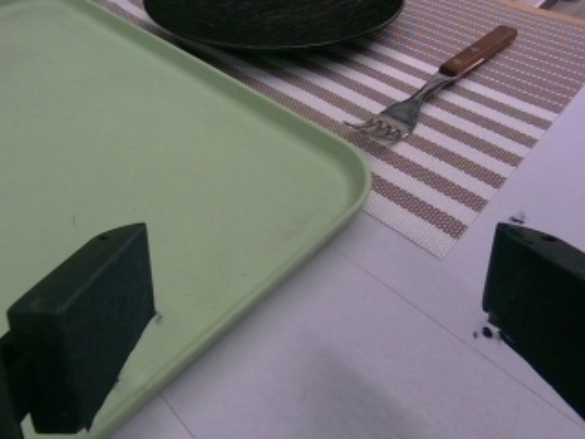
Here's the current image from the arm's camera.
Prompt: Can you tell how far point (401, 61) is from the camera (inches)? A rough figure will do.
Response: 12 in

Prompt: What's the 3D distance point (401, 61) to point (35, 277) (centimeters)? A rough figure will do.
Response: 27 cm

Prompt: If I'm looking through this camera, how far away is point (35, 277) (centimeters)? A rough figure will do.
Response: 17 cm

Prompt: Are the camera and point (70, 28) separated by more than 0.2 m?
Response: yes

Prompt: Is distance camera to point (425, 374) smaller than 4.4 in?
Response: no

